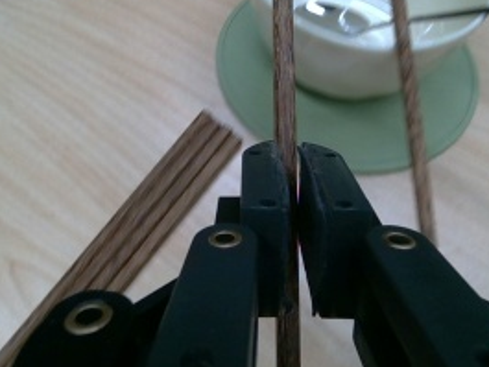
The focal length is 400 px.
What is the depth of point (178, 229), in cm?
19.6
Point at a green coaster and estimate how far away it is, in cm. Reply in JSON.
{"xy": [358, 128], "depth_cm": 22.3}
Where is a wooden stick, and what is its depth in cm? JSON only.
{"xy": [113, 259], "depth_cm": 18.4}
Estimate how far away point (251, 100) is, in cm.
23.0
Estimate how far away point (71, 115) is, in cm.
22.7
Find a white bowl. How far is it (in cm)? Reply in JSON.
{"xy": [344, 65], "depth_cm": 17.9}
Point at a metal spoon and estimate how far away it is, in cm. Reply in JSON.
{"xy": [331, 15], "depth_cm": 24.1}
